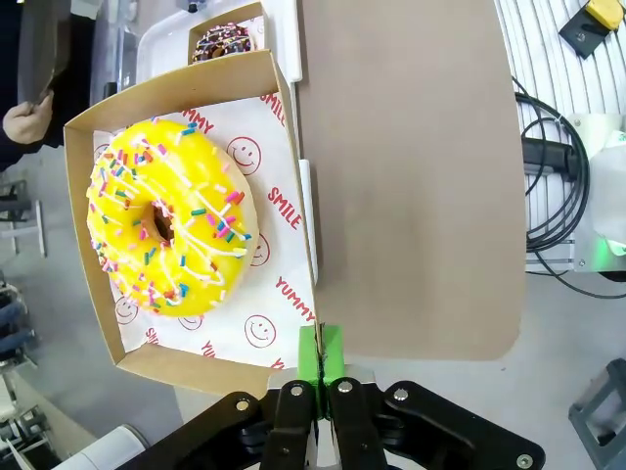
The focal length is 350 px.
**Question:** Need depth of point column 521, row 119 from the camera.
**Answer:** 438 mm

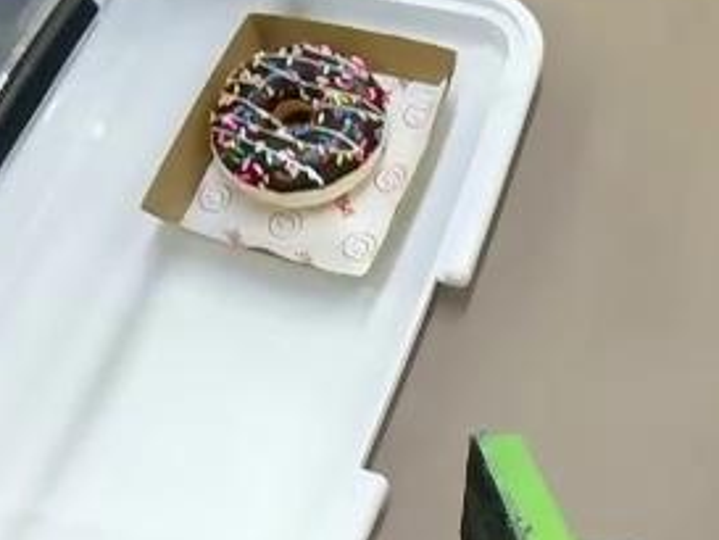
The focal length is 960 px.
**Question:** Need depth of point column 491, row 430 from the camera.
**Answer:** 447 mm

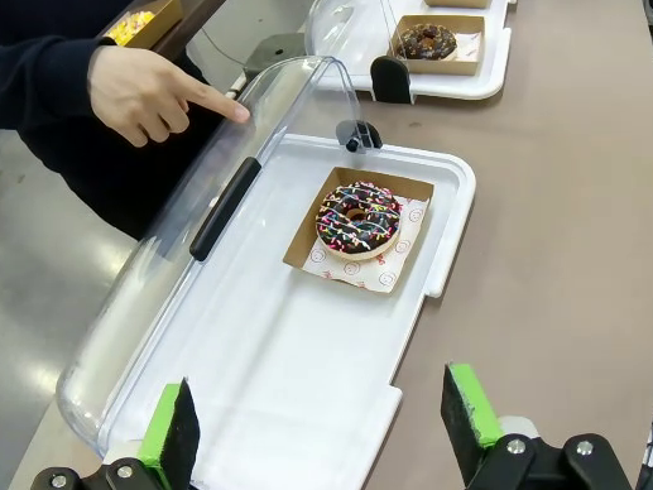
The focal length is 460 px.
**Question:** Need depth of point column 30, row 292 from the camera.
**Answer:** 2010 mm

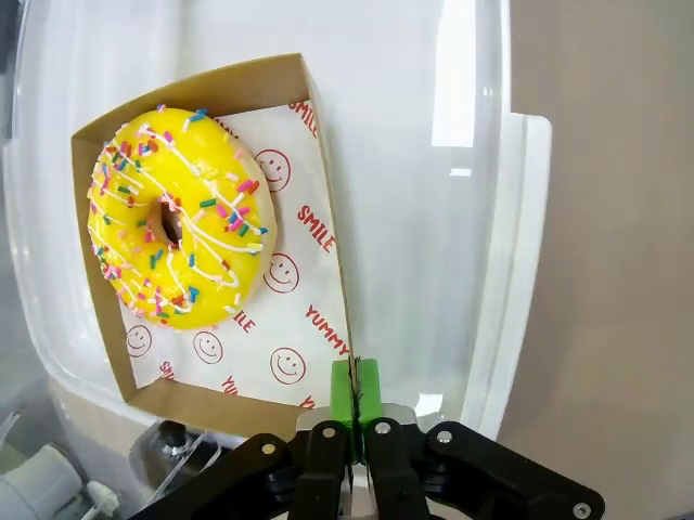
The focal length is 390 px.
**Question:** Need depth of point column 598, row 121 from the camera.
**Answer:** 136 mm

